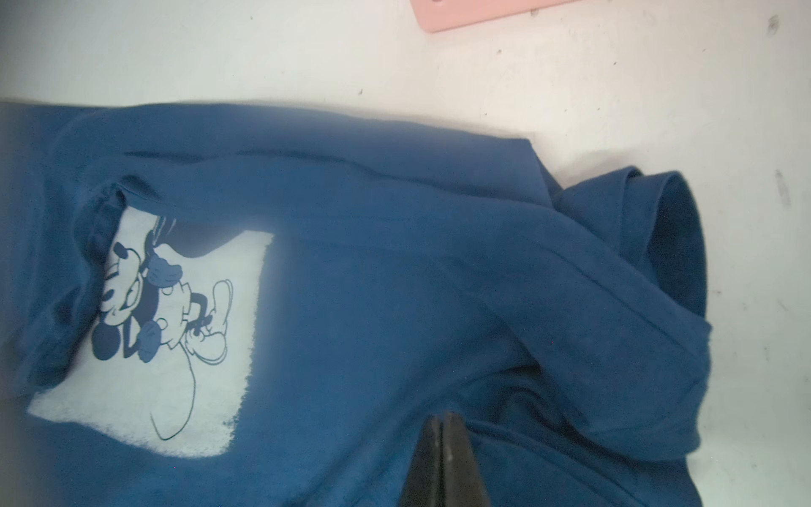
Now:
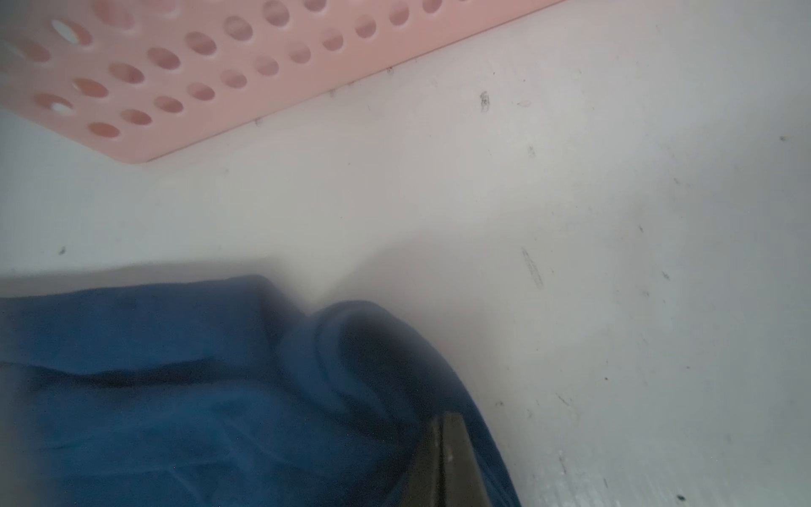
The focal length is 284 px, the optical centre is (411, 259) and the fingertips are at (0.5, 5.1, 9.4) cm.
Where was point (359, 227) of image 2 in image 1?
[613, 122]
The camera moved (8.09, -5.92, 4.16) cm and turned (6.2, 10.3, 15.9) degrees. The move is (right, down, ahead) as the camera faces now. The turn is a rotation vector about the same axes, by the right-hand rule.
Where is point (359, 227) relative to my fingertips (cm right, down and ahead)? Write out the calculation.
Same point in image 1: (613, 122)
Lens distortion: small
With the camera's turn undone = (613, 122) rotated by (-6.2, -10.3, -15.9) degrees = (504, 132)
Parallax in x = 504 - 359 = 145 px
Pixels from centre = 504 - 411 = 93 px
Depth = (focal length * move right - pixels from centre * move ahead) / parallax = (284 * 8.09 - 93 * 4.16) / 145 = (2297.56 - 386.88) / 145 = 1910.68 / 145 = 13.2 cm
Right of the camera: about -2.4 cm
Down from the camera: about -1.3 cm
Offset = (right, down, depth) - fingertips = (-2.4, -1.3, 13.2) - (0.5, 5.1, 9.4) = (-2.9, -6.4, 3.8) cm
Between the fingers? no
